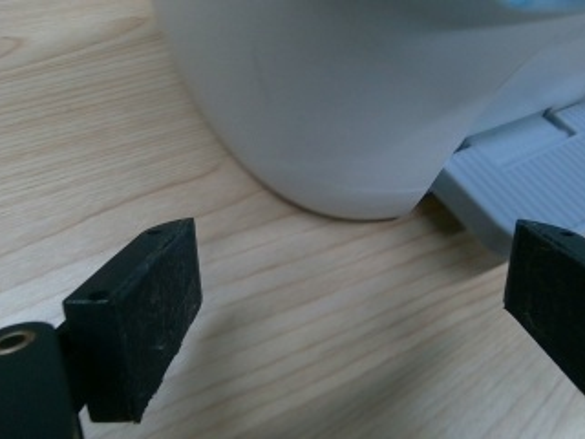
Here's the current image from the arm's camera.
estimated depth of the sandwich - sandwich not found
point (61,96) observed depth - 15.3 centimetres
